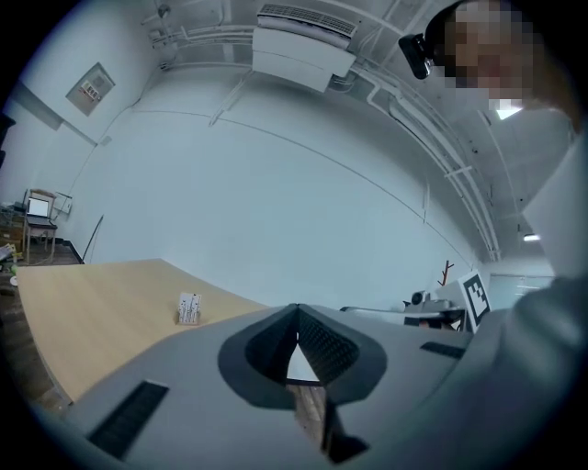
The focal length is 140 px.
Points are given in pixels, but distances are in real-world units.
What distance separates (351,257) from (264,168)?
1013 mm

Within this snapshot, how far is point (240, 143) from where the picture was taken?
1000 millimetres

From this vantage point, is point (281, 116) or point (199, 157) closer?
point (199, 157)

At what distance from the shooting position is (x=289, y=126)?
108.3cm

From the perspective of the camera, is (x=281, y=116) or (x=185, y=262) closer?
(x=185, y=262)

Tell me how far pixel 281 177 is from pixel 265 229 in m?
0.424

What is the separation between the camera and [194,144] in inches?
36.64

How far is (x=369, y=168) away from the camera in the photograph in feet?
3.907

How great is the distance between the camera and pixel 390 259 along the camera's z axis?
117.1 centimetres

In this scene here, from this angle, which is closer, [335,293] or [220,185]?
[220,185]

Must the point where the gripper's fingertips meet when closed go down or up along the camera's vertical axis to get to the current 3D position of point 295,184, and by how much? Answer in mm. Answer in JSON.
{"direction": "up", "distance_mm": 458}

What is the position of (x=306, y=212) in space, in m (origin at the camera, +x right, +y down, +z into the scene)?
(0.089, -0.175, 1.055)

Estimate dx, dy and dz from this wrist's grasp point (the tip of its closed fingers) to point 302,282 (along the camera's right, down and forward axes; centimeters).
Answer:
(5.2, 30.6, 91.1)

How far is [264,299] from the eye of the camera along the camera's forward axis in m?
0.966

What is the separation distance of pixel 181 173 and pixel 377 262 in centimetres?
186.2

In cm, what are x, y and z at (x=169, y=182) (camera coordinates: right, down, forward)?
(-104.2, -44.2, 88.0)

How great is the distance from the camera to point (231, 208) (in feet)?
3.160

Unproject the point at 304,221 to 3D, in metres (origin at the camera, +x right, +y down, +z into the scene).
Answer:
(0.074, -0.103, 1.049)

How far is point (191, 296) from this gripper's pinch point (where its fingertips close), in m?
0.602

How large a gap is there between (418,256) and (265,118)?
2134 millimetres

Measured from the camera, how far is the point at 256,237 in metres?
0.983

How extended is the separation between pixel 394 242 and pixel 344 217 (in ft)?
2.007

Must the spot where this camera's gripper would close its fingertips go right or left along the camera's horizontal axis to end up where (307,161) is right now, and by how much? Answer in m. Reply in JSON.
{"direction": "right", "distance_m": 0.097}

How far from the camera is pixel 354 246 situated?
43.62 inches

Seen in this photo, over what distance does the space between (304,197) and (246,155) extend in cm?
58.9
